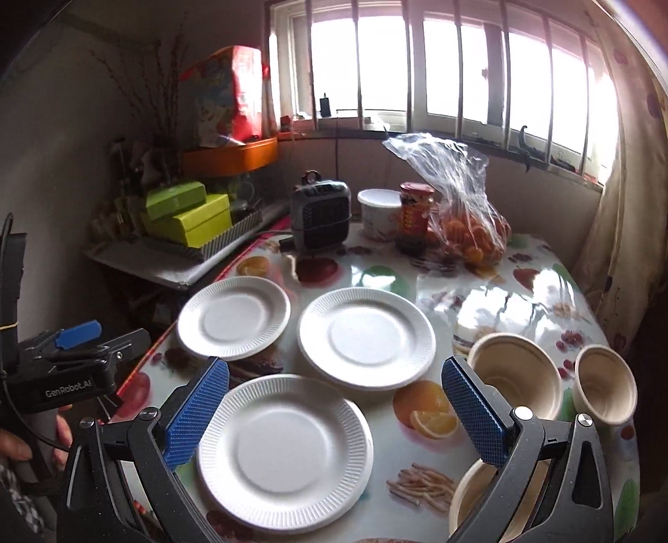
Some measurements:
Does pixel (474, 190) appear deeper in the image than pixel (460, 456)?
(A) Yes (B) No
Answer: A
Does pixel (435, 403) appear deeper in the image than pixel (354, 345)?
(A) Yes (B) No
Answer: B
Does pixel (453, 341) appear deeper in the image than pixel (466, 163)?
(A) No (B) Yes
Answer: A
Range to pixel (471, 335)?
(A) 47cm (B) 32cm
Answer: B
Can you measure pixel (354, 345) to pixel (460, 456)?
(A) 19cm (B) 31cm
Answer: A
